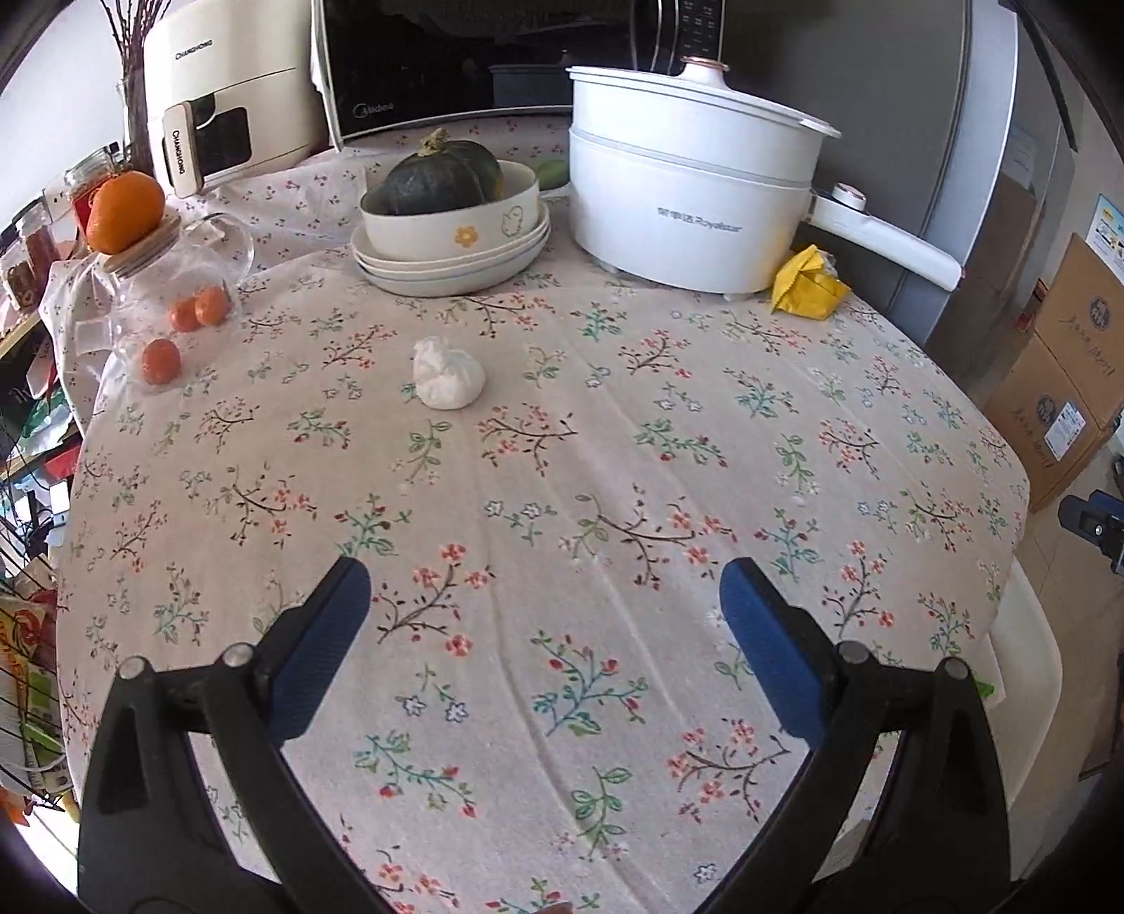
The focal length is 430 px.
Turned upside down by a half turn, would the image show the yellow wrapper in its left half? yes
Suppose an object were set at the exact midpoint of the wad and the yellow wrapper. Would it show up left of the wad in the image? no
